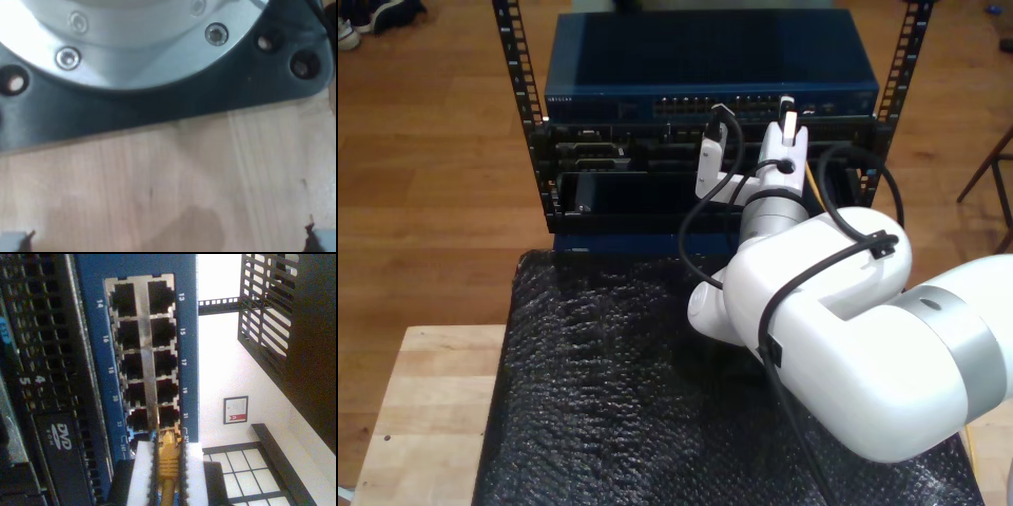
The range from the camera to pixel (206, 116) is 184 millimeters.
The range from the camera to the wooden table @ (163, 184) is 181 millimeters.
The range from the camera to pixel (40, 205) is 177 millimeters.
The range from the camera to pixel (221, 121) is 184 millimeters.
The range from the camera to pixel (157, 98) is 162 millimeters.
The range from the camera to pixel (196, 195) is 181 millimeters.
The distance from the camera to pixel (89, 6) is 102 millimeters.
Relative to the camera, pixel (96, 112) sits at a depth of 165 millimeters.
